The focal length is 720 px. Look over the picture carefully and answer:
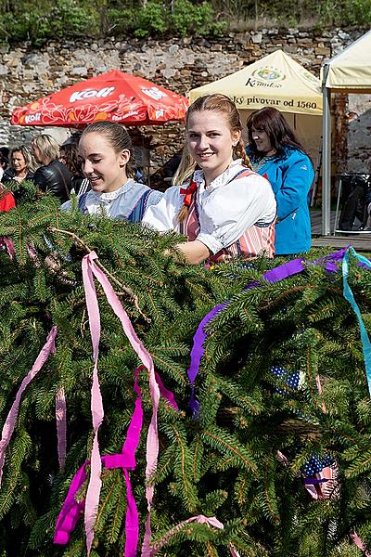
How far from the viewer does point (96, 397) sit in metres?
1.68

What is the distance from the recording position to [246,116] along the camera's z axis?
569 inches

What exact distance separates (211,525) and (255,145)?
3241 mm

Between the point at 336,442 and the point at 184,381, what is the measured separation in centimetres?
37

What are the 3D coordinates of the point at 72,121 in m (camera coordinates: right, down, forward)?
(-1.58, -2.21, 10.08)

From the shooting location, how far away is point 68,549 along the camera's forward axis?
1702mm

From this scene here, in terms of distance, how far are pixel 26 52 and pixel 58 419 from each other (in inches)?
611

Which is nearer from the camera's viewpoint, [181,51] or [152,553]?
[152,553]

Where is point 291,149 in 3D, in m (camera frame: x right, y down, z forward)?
(0.66, -0.80, 4.46)

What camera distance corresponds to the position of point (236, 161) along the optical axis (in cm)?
280

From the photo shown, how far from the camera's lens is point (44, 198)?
86.5 inches

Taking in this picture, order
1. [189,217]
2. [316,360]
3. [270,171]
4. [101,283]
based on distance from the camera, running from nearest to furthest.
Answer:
[316,360] < [101,283] < [189,217] < [270,171]

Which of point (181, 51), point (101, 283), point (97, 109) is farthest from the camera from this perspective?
point (181, 51)

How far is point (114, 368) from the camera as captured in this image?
1.74 metres

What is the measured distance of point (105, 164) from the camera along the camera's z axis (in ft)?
10.3

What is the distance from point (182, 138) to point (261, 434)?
48.2 feet

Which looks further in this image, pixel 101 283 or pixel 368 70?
pixel 368 70

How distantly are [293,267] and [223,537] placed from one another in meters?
0.64

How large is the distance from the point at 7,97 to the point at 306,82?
7807 mm

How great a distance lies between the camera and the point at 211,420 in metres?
1.63

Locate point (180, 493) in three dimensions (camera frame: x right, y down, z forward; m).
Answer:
(-0.01, 0.48, 1.59)

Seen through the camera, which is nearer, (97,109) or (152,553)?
(152,553)

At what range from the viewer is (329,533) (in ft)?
5.69
